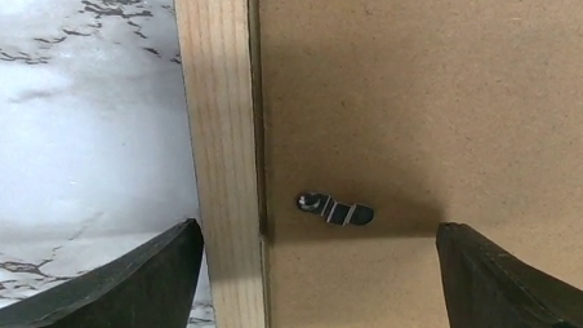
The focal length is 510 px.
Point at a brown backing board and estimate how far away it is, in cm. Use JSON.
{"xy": [506, 43], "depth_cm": 13.4}
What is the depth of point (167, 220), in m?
0.155
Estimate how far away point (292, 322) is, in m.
0.176
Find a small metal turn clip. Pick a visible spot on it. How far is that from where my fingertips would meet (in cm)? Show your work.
Where the fingertips would meet: pixel (323, 236), depth ≈ 14.9 cm
Small metal turn clip: pixel (320, 204), depth ≈ 15.2 cm
Ahead = object depth − fingertip depth = 15.2 − 14.9 = 0.3 cm
Right of the fingertips ≈ -0.1 cm
Down from the fingertips ≈ -0.9 cm
Total distance = √(ahead² + right² + down²) = √(0.3² + (-0.1)² + (-0.9)²) = 1.0 cm
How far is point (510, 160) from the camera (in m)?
0.154
